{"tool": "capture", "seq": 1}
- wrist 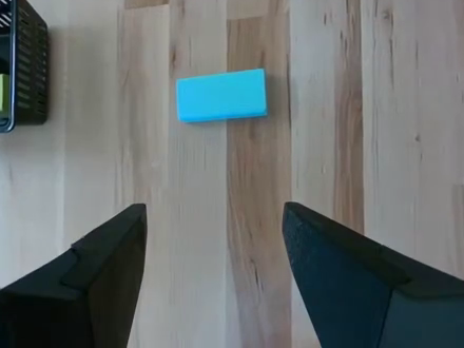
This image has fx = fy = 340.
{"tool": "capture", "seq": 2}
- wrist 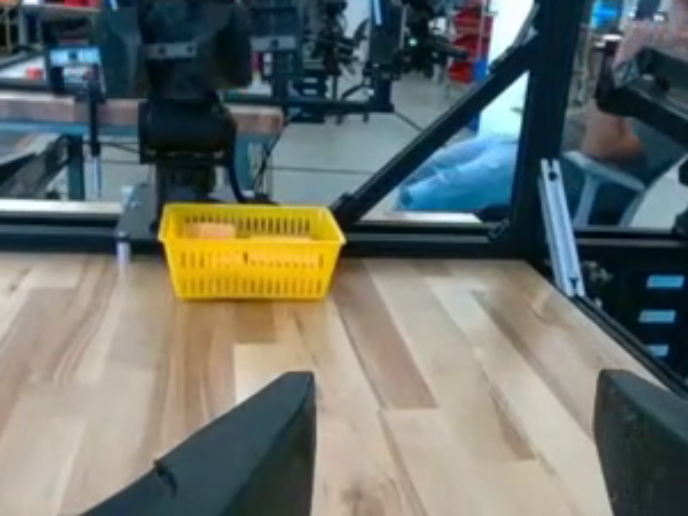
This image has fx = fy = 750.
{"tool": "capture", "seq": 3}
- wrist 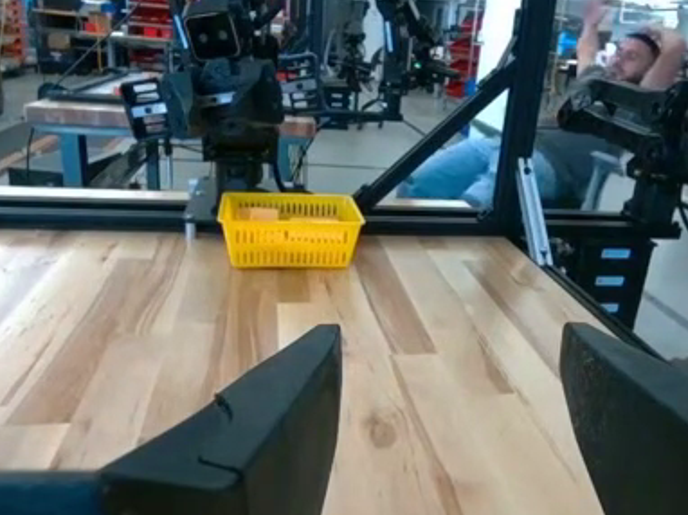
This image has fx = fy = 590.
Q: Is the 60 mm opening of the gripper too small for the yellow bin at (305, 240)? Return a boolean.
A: true
